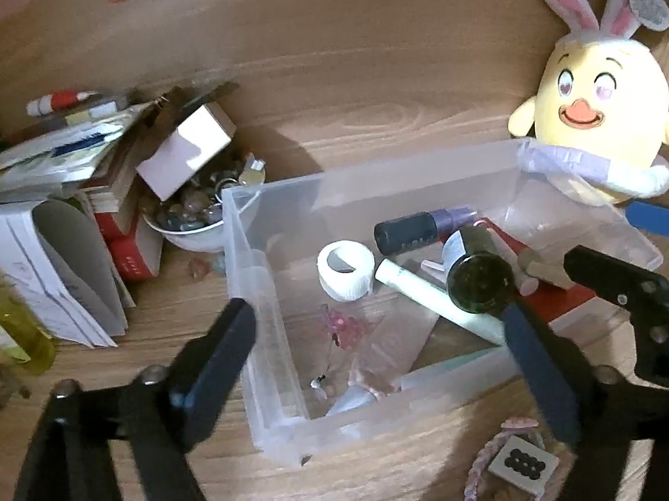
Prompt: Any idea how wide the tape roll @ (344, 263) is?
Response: around 3.8 centimeters

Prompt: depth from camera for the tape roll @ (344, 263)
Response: around 24.7 centimeters

